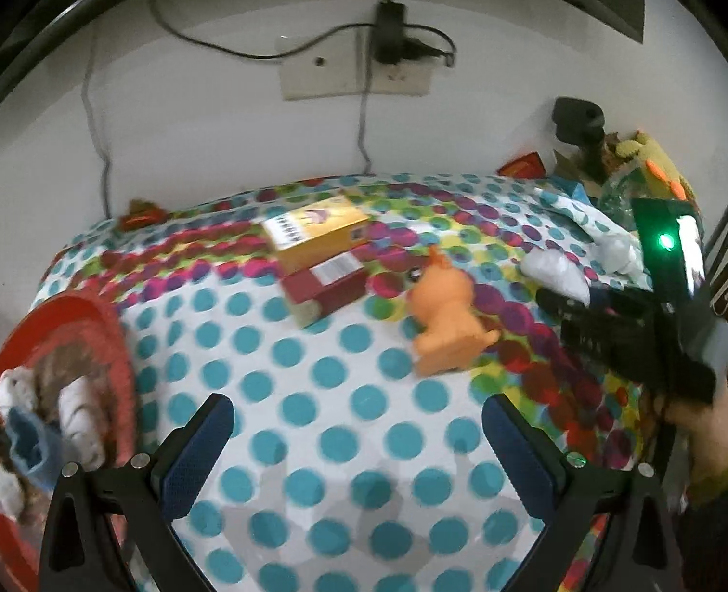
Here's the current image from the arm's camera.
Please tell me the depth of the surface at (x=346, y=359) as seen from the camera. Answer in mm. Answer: The surface at (x=346, y=359) sits about 204 mm away.
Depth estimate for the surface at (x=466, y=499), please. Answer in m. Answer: Roughly 0.139 m from the viewpoint.
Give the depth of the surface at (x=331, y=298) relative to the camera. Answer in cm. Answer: Roughly 21.8 cm.
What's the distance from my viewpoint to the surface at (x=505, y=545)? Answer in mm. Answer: The surface at (x=505, y=545) sits about 115 mm away.
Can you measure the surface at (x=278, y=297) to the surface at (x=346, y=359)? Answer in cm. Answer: Looks like 8.1 cm.
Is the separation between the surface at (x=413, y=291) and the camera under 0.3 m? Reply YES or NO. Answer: YES
